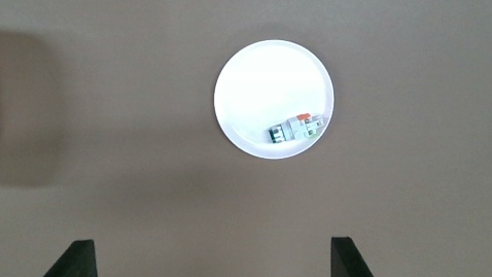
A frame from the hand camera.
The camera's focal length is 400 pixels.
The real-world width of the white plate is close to 18.4cm.
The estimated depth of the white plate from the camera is 62.3cm.
